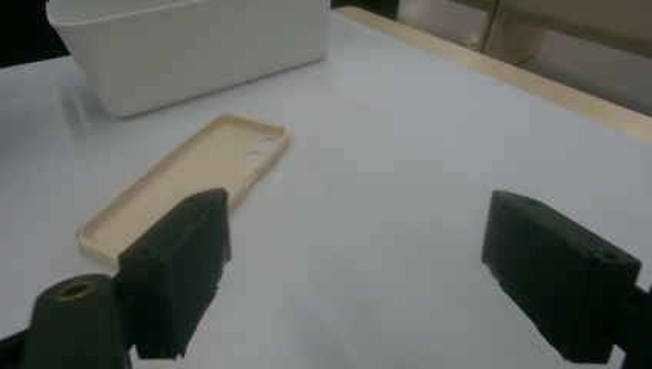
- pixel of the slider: not found
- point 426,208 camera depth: 245 mm
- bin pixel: 191,46
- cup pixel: not visible
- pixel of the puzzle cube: not in the image
